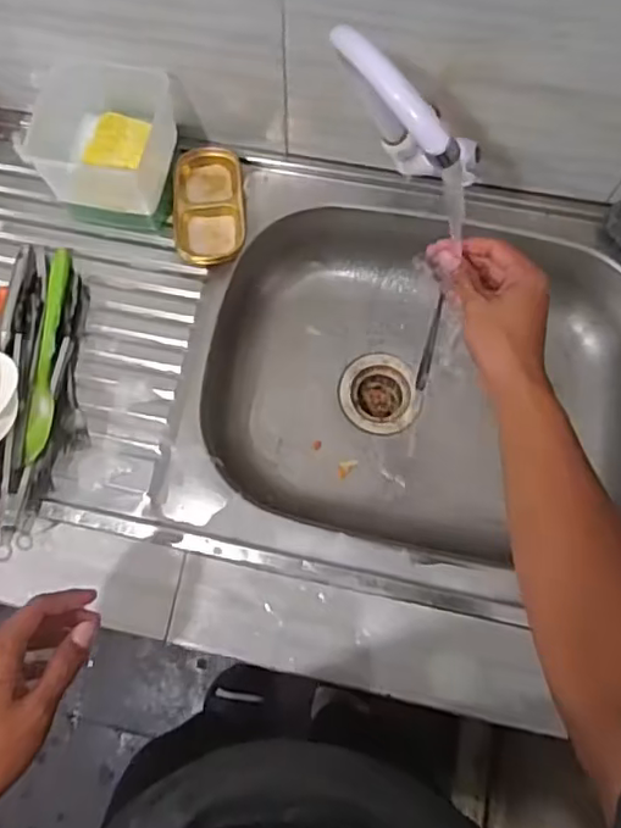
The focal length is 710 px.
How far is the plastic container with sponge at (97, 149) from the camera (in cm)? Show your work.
Opposite edges: (18, 141), (177, 139)
Physical span: about 18.9 cm
Span in pixels = sqrt((177 - 18)^2 + (141 - 139)^2) = 159 px
Distance from the camera = focal length * physical span / span in pixels = 710 * 18.9 / 159 = 84.4 cm
